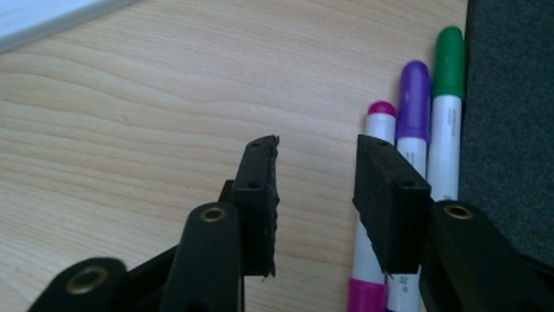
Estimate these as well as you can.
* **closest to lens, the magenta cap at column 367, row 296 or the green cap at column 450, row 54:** the magenta cap
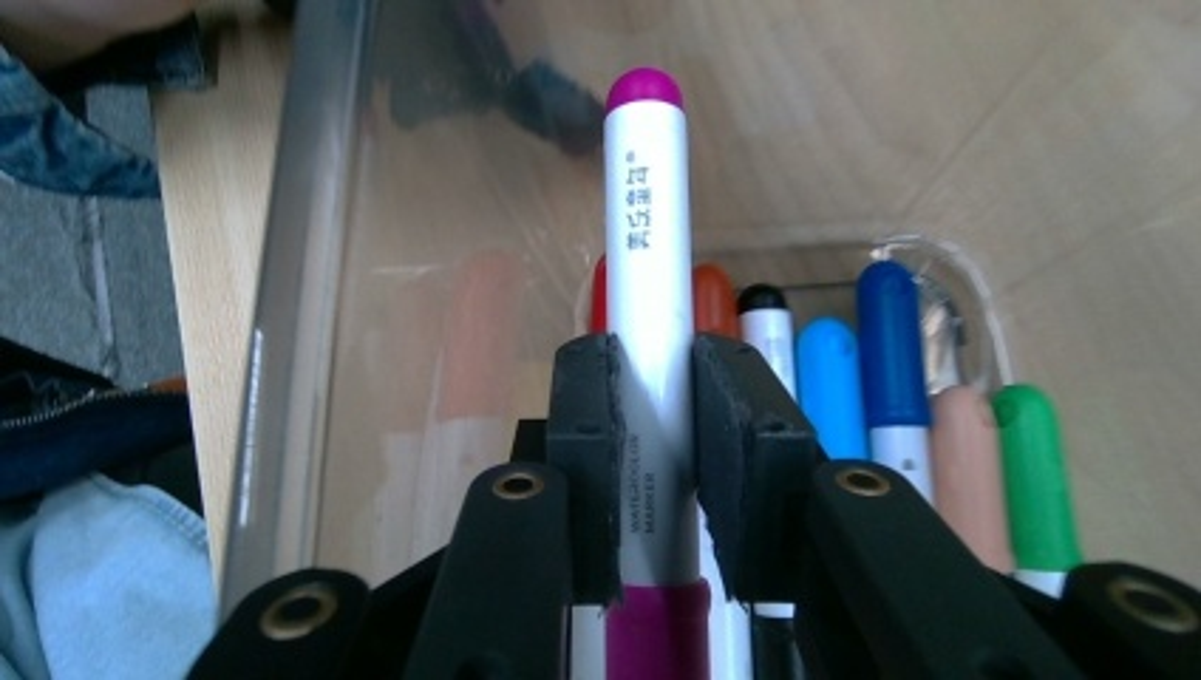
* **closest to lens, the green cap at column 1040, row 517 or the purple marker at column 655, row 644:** the purple marker
